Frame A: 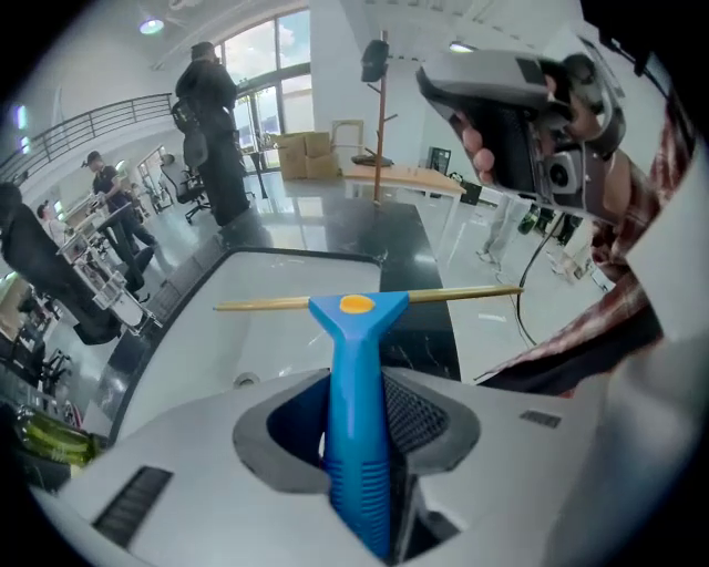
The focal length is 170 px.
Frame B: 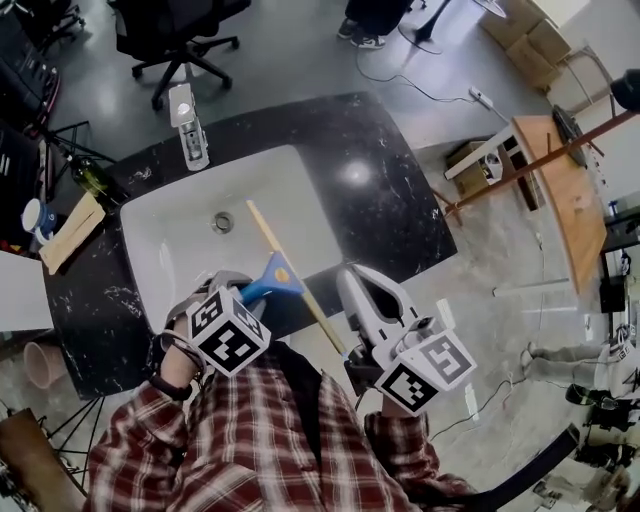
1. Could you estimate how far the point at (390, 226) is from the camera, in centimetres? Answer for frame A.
about 34.7 cm
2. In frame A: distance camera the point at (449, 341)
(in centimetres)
about 16.9 cm
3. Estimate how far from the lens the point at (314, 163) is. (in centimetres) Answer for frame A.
about 308.3 cm
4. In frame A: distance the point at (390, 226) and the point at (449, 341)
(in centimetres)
about 26.3 cm
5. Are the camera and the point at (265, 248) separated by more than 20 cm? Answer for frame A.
yes
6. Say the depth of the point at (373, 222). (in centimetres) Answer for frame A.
about 36.2 cm
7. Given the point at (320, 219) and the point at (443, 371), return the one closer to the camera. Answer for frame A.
the point at (443, 371)
